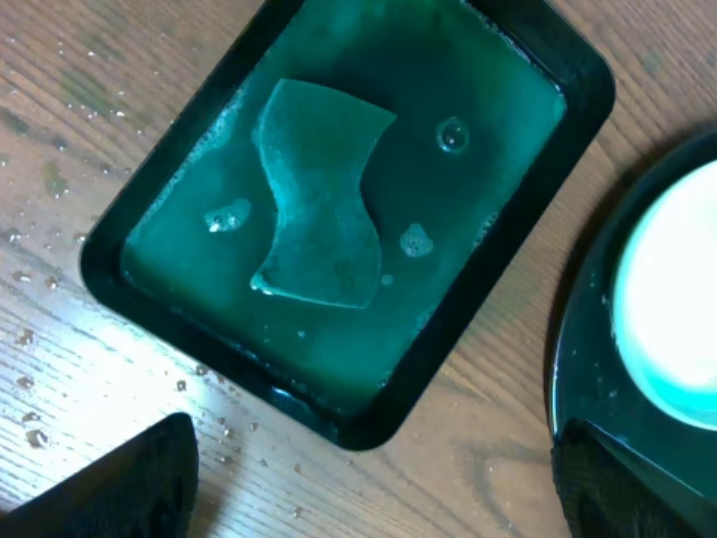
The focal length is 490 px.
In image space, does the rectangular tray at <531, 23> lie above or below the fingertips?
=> above
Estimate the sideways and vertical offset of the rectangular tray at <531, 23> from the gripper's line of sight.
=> 94 mm right and 78 mm up
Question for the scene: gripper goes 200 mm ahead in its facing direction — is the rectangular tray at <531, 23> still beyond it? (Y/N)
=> Y
